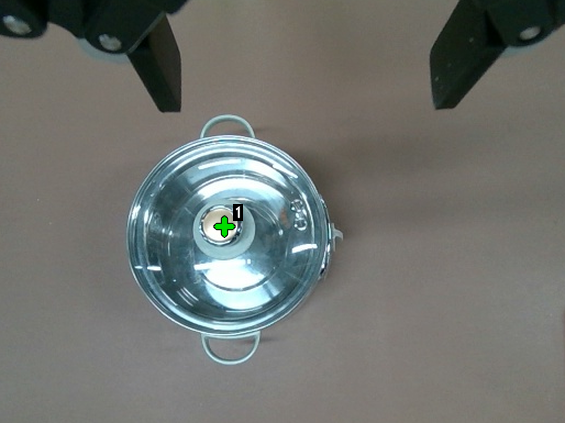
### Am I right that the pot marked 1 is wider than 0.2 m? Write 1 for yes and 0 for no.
1

